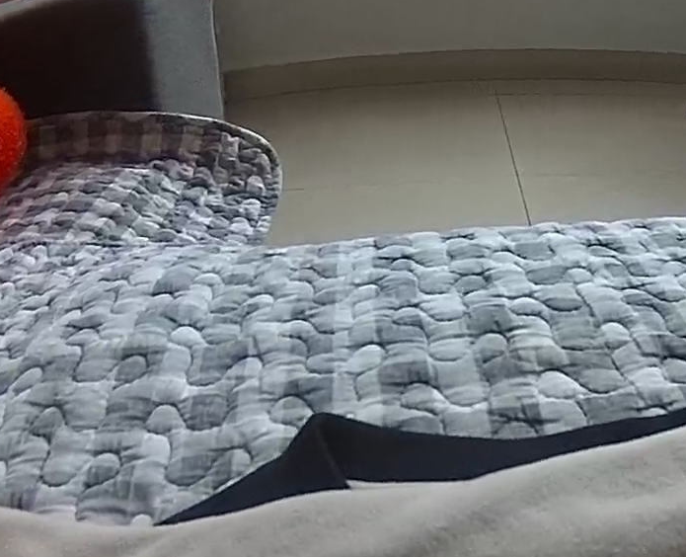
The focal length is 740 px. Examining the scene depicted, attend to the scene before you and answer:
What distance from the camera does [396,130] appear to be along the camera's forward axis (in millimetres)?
1766

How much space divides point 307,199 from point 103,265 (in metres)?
1.079

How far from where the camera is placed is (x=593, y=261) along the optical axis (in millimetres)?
327

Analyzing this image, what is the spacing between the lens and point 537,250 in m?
0.342

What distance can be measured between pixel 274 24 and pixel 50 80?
1.559 meters

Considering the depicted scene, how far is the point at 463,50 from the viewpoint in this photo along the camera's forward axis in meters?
2.051

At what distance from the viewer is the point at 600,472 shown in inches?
6.77

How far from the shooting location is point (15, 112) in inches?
21.10

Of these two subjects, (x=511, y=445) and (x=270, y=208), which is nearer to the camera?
(x=511, y=445)

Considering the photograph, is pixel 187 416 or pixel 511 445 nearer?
pixel 511 445

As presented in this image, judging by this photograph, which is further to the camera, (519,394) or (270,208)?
(270,208)

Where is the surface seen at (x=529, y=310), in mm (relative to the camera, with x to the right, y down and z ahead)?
(74, 12, 290)

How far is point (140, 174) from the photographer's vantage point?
57.9 cm

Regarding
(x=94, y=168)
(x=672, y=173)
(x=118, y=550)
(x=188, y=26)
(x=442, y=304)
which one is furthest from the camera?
(x=672, y=173)

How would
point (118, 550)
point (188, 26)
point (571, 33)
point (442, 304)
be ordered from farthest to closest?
point (571, 33) → point (188, 26) → point (442, 304) → point (118, 550)

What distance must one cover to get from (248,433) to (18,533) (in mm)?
97

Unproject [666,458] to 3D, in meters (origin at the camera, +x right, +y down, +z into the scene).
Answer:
(0.083, 0.045, 0.172)

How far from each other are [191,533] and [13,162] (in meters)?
0.441

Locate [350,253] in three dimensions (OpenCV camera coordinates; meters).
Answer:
(0.004, -0.012, 0.367)

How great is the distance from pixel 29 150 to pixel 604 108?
154.8cm

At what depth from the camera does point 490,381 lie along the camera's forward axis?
0.835 feet

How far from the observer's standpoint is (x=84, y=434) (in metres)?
0.253

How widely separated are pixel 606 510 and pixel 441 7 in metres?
2.035
